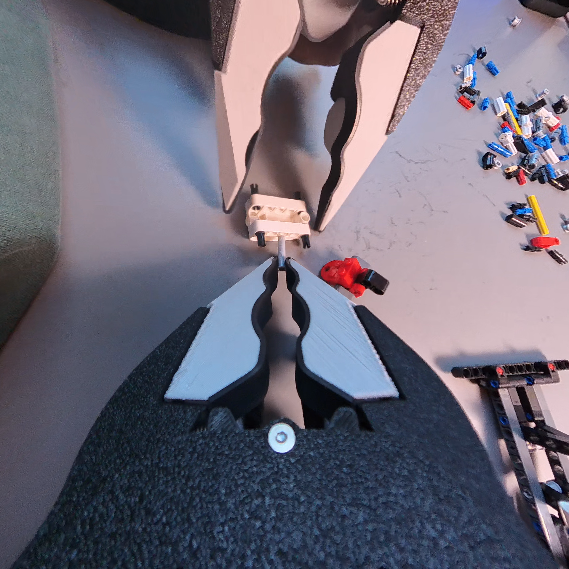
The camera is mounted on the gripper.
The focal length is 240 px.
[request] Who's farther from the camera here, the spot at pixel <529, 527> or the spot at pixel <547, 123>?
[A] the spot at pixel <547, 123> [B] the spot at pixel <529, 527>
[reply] A
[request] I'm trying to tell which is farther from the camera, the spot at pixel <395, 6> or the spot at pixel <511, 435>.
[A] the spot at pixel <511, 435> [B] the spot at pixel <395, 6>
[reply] A
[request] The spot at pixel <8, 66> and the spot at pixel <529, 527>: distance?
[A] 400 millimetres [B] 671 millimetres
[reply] A
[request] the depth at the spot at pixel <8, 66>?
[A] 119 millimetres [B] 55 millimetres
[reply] A
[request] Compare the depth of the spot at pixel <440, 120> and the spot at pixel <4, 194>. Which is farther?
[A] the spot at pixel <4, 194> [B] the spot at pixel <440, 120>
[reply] B
